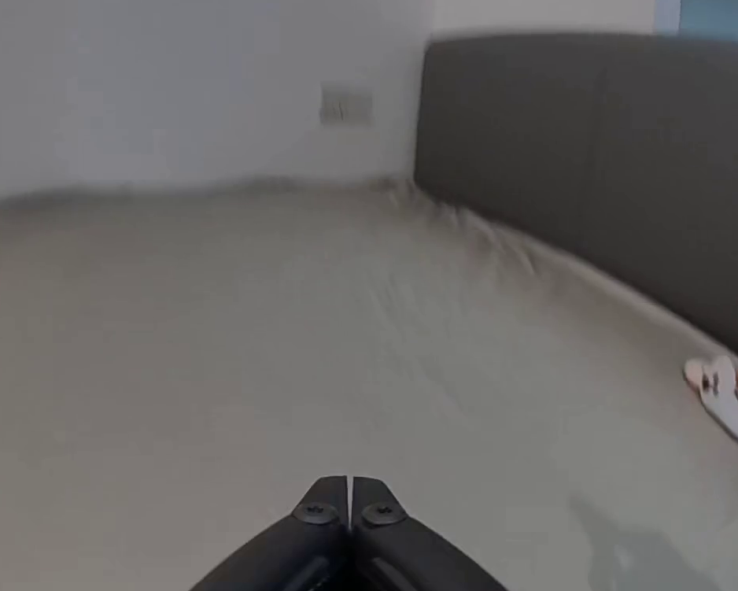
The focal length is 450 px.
Q1. How much farther than the surface at (622,103) is the surface at (199,42) from the camera? No need to be exact. Say it as you would aloud.
A1. Thirty-five centimetres

Q2. Give the depth of the surface at (199,310) relative to the camera. No need to be exact. Say it as you would aloud.
A2. Sixty-one centimetres

Q3. I want to know how far the surface at (305,441) is from the camera. No need to be exact. Say it as you would aloud.
A3. Forty-one centimetres

Q4. Give me the depth of the surface at (426,23). No need to be exact. Say it as you would aloud.
A4. One hundred twenty-nine centimetres

Q5. At what distance from the camera does the surface at (692,261) appear? No need to be exact. Say it as you would aloud.
A5. Sixty-four centimetres

Q6. How far away from the viewer does the surface at (248,21) sit? No need to be exact. Say it as you would aloud.
A6. One hundred nine centimetres

Q7. how far is it the surface at (199,310) to the surface at (622,103)
No need to be exact. Say it as you would aloud.
A7. Eighty-two centimetres

